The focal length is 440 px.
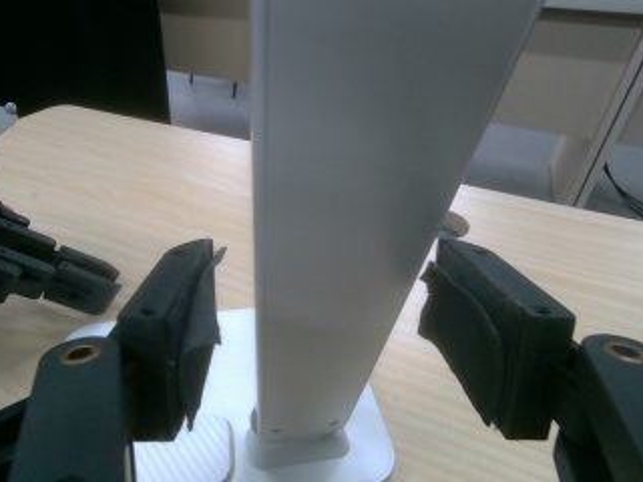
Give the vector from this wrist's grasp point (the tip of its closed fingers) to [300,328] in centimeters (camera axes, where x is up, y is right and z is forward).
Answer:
(-1.9, -0.6, 1.5)

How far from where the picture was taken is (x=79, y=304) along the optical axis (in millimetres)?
260

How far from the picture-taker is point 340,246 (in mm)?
105

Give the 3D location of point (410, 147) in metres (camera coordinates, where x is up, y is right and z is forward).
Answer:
(0.018, 0.017, 0.087)

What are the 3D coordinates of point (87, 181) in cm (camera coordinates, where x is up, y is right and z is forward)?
(6.0, -23.7, 42.3)

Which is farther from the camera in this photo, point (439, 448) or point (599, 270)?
point (599, 270)

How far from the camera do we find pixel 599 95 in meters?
1.362

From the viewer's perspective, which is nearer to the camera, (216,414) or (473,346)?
(473,346)

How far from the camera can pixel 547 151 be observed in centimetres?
214.4

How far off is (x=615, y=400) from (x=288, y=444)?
6.35 inches

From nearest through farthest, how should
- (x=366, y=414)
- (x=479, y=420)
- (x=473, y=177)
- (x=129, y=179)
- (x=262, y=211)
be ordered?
(x=262, y=211), (x=366, y=414), (x=479, y=420), (x=129, y=179), (x=473, y=177)

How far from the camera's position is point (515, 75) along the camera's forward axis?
1398 mm

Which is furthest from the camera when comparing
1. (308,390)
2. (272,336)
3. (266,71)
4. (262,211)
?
(308,390)

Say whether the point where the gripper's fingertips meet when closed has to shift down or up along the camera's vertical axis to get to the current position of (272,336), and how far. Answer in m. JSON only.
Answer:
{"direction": "down", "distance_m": 0.022}

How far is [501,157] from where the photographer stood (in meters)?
2.076

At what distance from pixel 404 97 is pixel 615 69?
1.549 m

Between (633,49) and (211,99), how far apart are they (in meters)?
1.910

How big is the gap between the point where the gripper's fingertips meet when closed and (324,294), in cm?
0.9

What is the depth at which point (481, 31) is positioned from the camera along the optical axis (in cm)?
6.6

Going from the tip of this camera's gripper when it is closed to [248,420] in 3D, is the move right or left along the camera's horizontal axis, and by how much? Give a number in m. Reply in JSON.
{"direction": "left", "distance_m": 0.036}

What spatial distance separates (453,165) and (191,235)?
304 millimetres

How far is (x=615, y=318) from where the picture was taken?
12.47 inches

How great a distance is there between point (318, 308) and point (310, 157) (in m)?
0.049

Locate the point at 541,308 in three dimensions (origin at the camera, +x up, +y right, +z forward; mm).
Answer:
(-11, 36, 74)

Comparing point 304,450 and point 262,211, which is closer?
point 262,211

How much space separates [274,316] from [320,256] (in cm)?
2.2

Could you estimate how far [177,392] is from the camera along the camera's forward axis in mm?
70
